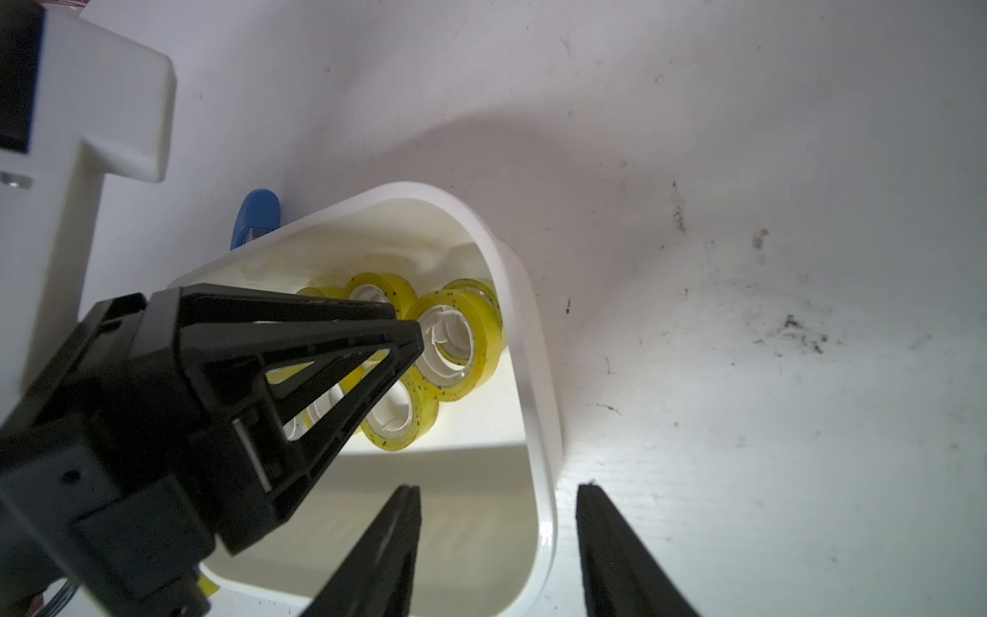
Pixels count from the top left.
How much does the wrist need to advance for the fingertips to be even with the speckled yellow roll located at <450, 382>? 0.073 metres
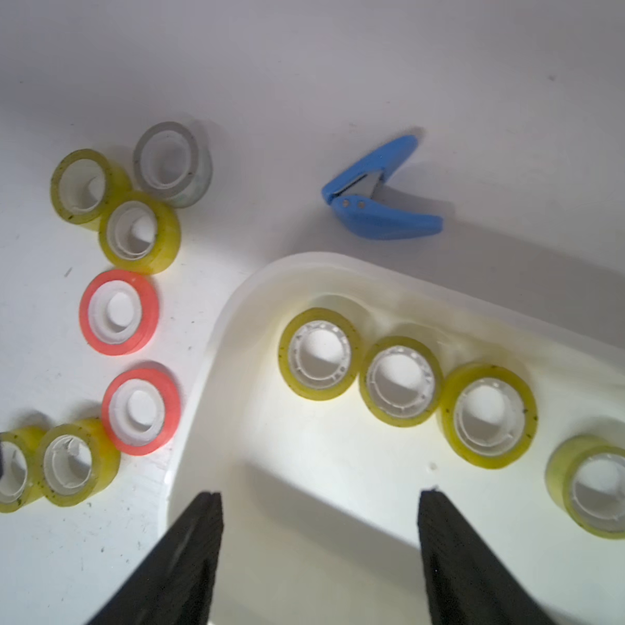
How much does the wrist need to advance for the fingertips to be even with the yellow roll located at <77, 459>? 0.106 metres
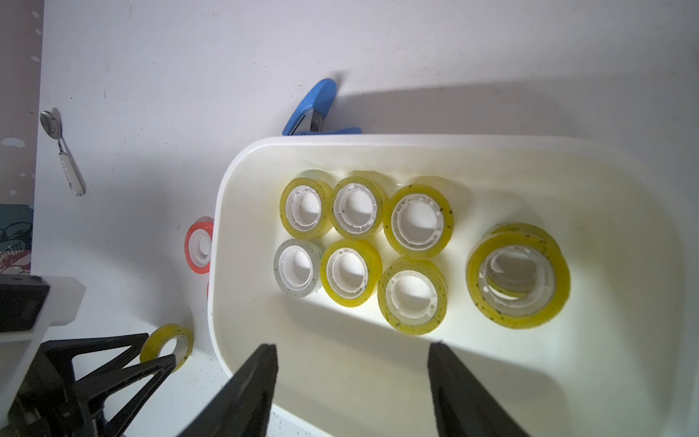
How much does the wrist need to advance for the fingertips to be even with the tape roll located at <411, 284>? 0.085 metres
